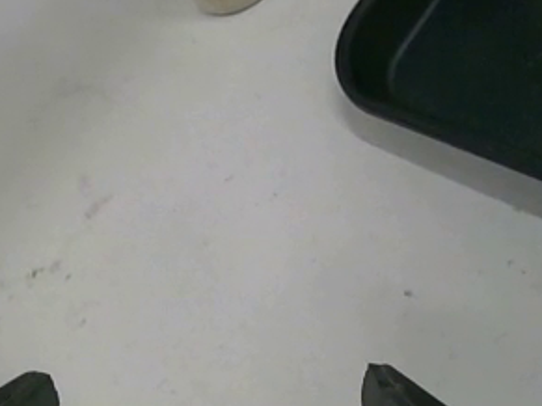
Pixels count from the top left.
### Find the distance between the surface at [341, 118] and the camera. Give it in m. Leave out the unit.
0.332

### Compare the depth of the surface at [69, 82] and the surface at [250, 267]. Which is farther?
surface at [69, 82]

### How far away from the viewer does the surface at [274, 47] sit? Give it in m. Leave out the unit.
0.375

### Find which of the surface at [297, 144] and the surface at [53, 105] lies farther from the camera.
surface at [53, 105]

